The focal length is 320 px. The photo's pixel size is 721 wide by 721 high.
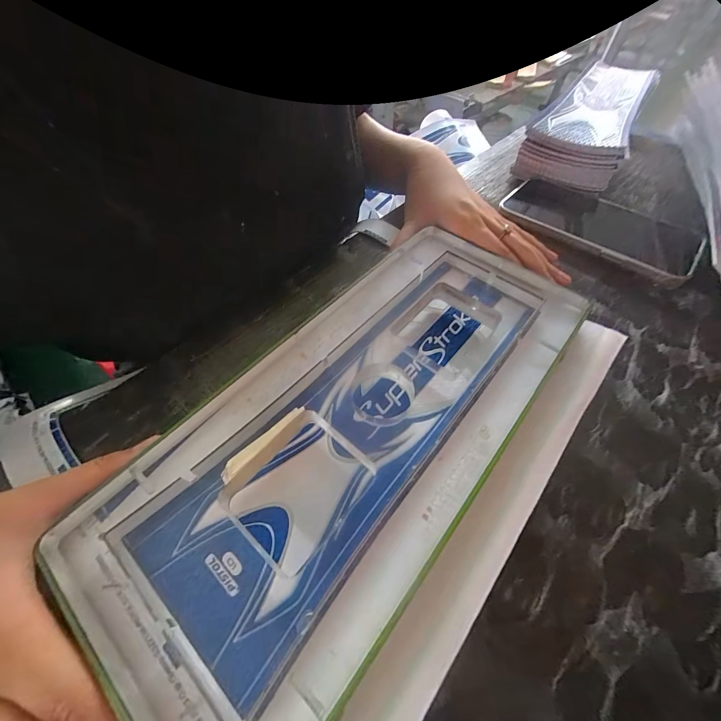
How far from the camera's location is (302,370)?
20.2cm

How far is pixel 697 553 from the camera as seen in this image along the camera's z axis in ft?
0.525

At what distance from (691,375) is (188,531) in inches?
12.61

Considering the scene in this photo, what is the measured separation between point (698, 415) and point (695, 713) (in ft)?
0.495

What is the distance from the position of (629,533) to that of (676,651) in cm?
4.5

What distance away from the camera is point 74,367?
0.905 ft

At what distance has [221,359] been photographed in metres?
0.223

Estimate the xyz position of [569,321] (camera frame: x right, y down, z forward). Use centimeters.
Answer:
(13.9, -2.6, 21.6)

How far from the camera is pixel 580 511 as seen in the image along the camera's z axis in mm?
172

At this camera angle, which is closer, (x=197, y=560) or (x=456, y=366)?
(x=197, y=560)

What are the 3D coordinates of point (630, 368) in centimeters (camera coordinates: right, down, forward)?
(18.2, 0.6, 21.9)

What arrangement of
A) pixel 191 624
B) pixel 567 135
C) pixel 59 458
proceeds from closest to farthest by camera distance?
pixel 191 624
pixel 59 458
pixel 567 135

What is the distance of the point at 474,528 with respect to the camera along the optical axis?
156 millimetres

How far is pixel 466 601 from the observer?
139mm

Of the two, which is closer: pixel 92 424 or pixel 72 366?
pixel 92 424

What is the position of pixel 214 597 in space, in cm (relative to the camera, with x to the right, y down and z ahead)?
(-6.5, 10.5, 14.4)

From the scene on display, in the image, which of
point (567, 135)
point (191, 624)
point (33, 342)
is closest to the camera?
point (191, 624)

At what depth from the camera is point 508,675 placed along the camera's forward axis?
137 millimetres

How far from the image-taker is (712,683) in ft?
0.437

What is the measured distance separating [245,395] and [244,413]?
11 mm

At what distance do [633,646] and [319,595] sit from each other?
0.139 metres

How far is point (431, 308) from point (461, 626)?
0.185 m
